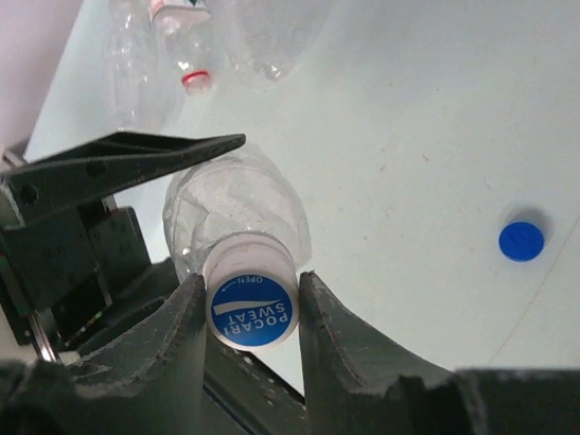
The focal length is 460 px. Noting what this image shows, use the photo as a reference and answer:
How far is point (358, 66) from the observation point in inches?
17.04

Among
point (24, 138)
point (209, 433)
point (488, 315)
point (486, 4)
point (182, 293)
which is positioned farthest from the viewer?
point (24, 138)

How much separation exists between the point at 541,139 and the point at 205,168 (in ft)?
0.882

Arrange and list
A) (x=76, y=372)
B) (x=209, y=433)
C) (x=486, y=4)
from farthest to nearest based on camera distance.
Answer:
(x=209, y=433)
(x=486, y=4)
(x=76, y=372)

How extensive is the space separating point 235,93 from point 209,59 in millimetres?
55

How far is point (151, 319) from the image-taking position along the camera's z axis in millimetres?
102

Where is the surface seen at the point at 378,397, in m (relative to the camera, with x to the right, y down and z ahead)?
(0.009, 0.019, 0.049)

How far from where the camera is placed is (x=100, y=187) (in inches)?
7.94

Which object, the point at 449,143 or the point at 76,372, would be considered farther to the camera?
the point at 449,143

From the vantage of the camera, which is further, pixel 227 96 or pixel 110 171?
pixel 227 96

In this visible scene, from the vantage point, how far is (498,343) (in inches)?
14.08

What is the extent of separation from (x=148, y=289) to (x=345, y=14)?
1.099ft

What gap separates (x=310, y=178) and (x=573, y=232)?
0.712 ft

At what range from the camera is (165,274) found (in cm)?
25.3

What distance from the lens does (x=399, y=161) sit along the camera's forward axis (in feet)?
1.335

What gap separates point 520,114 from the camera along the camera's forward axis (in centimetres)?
36.7

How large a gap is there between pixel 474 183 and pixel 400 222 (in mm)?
66

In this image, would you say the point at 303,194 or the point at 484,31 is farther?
the point at 303,194

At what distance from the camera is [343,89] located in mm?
438

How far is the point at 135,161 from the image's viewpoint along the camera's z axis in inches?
8.26

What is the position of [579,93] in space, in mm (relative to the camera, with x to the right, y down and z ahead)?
(211, -90, 351)

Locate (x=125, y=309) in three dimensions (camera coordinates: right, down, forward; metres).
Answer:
(-0.082, 0.046, 0.221)

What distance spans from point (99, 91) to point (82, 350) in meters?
0.491
